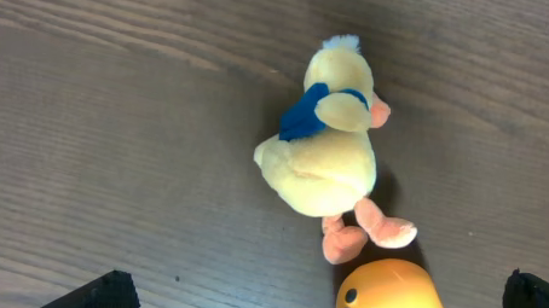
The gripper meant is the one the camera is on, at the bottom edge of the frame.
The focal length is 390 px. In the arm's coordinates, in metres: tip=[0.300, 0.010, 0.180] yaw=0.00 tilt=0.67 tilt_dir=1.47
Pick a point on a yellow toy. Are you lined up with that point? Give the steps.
Yellow toy: pixel (315, 160)
Going straight down, the gripper lands at: (292, 258)
Error right in the image: about 0.010 m
Error up in the image: about 0.059 m
Image right, in the arm's axes = (cos(yaw), sin(yaw)) = (cos(0.00), sin(0.00)) = (1.000, 0.000)
Image up, in the arm's axes = (-sin(yaw), cos(yaw)) = (0.000, 1.000)
Move = error right * image right + error up * image up = 0.010 * (1.000, 0.000) + 0.059 * (0.000, 1.000) = (0.010, 0.059) m
New position = tip + move = (0.300, 0.010) + (0.010, 0.059) = (0.310, 0.069) m
Length of the move = sqrt(0.010^2 + 0.059^2) = 0.060 m
Lined up (within 0.02 m)? 0.060 >= 0.02, so no
